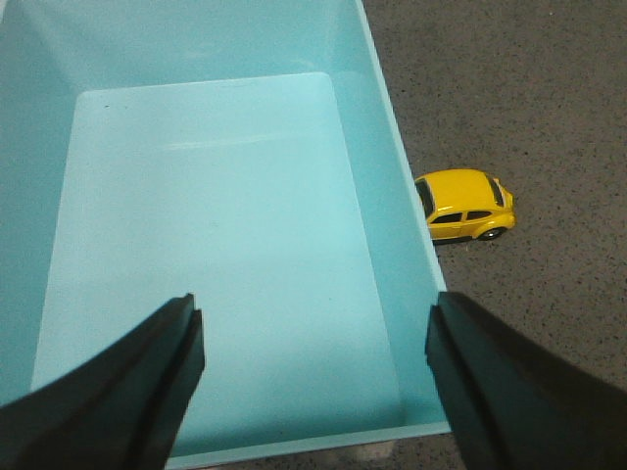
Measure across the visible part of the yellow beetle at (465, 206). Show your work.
Real span ≈ 4.8 cm
Edge pixels: (463, 169), (467, 239)
Span in pixels = √((467 - 463)² + (239 - 169)²) = 70 px
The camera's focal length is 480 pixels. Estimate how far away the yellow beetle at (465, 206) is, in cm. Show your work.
Depth = focal length · real span / span in pixels = 480 · 4.8 / 70 = 32.9 cm
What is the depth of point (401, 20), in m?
0.46
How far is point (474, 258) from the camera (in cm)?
33.6
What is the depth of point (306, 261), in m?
0.33
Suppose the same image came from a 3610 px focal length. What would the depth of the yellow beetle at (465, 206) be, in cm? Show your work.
Depth = focal length · real span / span in pixels = 3610 · 4.8 / 70 = 247.5 cm
